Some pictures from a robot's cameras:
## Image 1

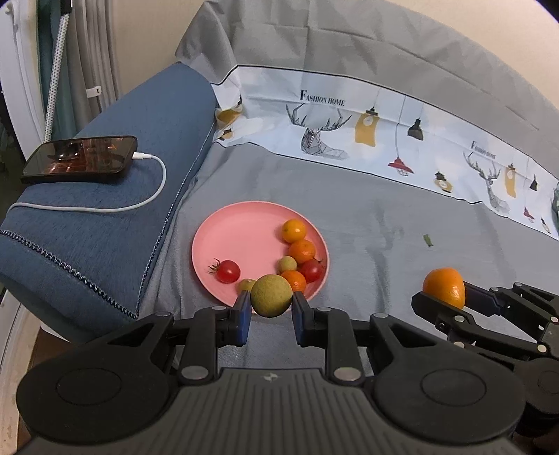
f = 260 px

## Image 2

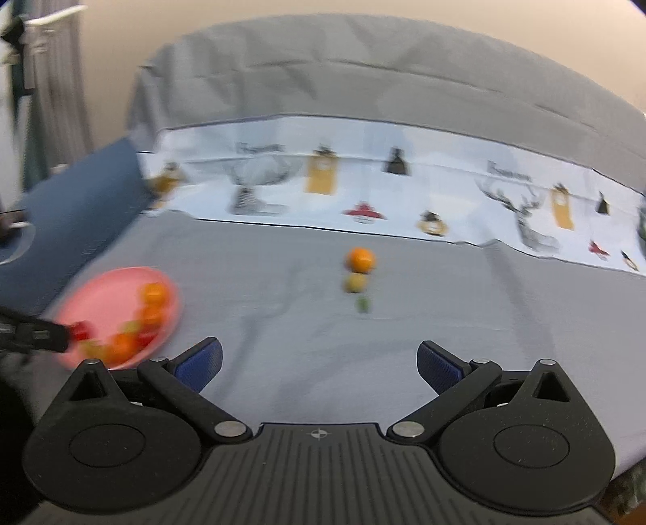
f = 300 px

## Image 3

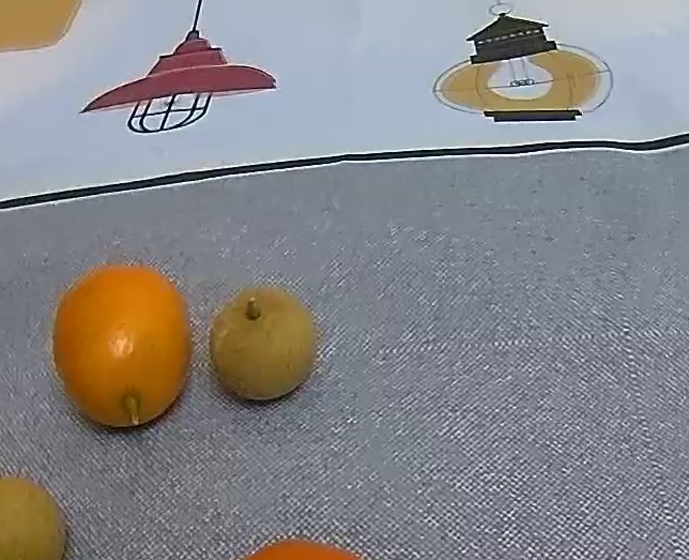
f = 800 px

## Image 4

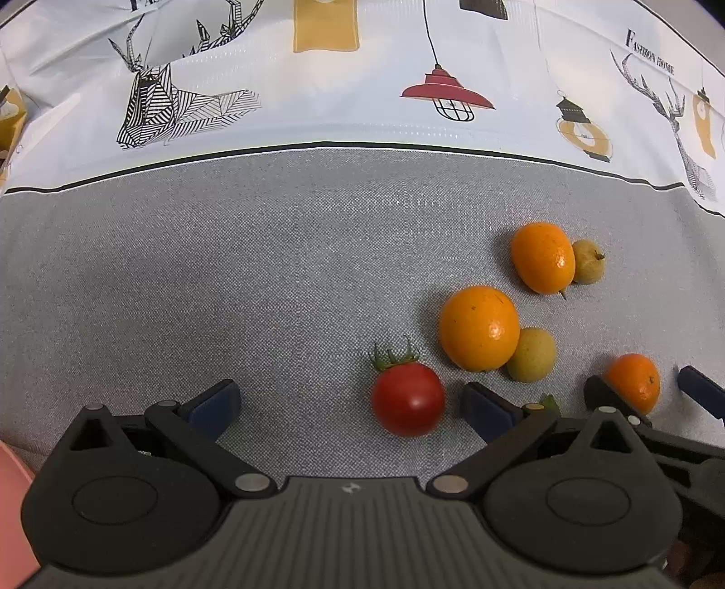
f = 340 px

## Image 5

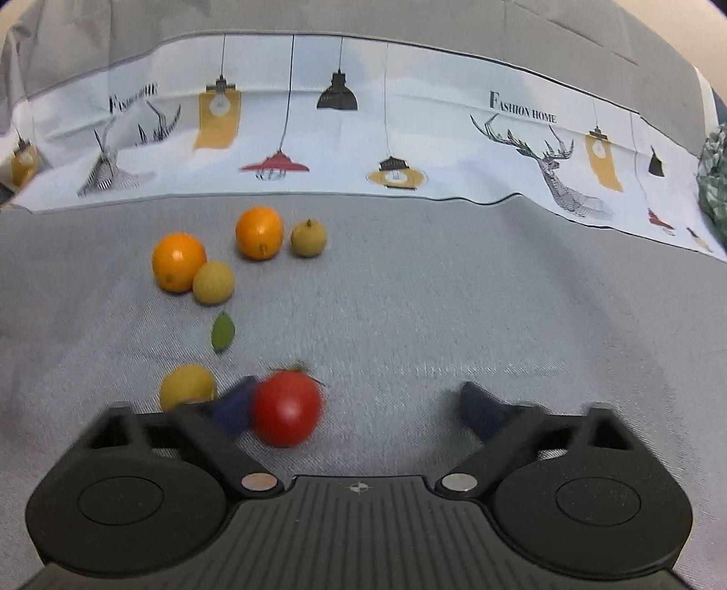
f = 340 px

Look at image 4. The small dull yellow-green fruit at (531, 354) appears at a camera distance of 14.1 cm.
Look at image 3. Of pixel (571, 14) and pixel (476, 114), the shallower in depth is pixel (476, 114).
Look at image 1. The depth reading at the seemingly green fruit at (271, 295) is 13.8 cm.
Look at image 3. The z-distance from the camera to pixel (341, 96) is 30.2 cm.
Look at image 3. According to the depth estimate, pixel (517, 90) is 28.9 cm from the camera.
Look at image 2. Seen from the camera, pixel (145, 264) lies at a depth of 44.7 cm.
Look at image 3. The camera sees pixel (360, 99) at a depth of 29.9 cm.
